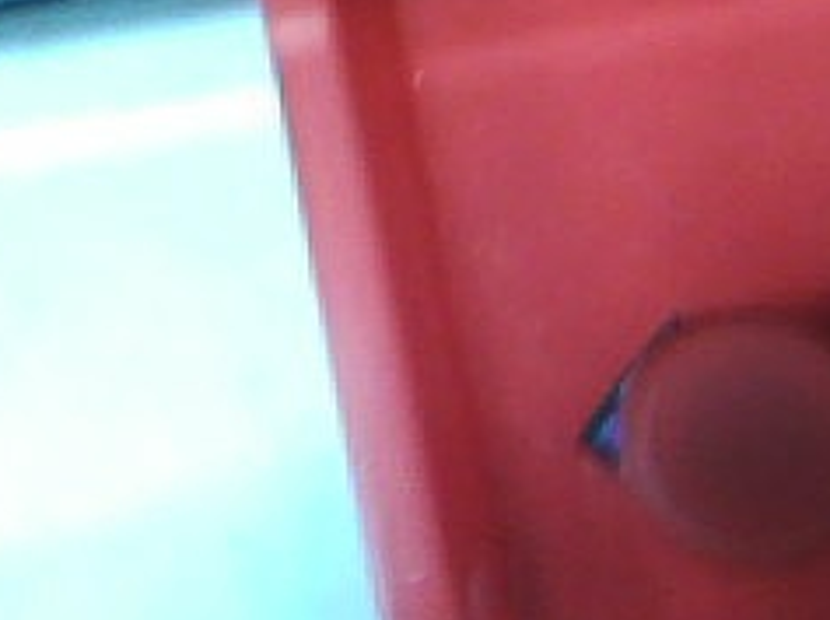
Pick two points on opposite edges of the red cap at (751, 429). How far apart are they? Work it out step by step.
Actual span ≈ 3.4 cm
Opposite edges: (751, 317), (751, 562)
Apparent span = 562 − 317 = 245 px
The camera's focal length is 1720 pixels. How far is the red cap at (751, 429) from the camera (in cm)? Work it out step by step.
Depth = focal length × actual span / apparent span = 1720 × 3.4 / 245 = 23.9 cm
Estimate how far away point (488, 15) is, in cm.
33.3
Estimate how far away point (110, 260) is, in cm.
33.1
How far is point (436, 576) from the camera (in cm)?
28.1
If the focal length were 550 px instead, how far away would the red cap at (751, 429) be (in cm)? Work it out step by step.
Depth = focal length × actual span / apparent span = 550 × 3.4 / 245 = 7.6 cm
